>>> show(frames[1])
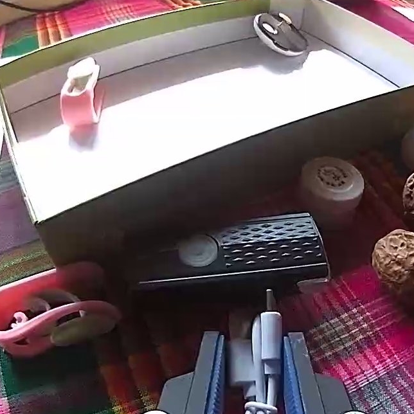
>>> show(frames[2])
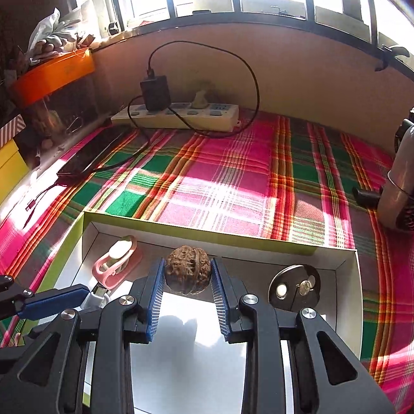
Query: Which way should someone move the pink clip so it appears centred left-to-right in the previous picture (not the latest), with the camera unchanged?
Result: right
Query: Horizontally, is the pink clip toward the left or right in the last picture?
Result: left
